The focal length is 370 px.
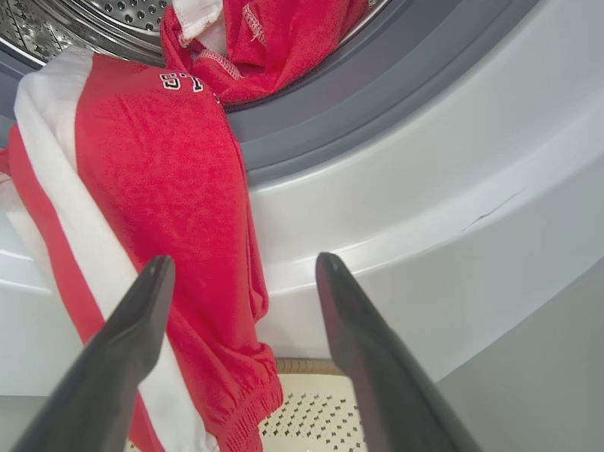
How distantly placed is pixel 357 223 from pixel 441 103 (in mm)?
77

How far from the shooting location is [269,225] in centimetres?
20.9

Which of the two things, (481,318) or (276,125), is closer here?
(276,125)

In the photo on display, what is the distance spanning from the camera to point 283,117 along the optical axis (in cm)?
18.0

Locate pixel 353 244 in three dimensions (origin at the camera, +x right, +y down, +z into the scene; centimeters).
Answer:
(2.9, 1.1, 22.4)

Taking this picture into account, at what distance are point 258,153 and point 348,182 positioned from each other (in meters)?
0.050

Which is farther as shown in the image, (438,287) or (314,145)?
(438,287)

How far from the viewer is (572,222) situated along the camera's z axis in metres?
0.213

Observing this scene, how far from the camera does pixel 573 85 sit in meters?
0.164

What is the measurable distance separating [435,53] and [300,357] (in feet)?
0.830

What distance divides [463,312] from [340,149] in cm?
17.7

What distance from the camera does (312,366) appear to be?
0.317 metres

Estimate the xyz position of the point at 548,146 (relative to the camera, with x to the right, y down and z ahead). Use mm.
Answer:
(112, -37, 182)

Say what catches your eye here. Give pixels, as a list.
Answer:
- hanging hem (184,244)

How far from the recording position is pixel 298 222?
0.210m

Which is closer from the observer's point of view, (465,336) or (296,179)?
(296,179)

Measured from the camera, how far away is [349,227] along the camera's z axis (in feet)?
0.708

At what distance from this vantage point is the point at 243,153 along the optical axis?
17.0cm
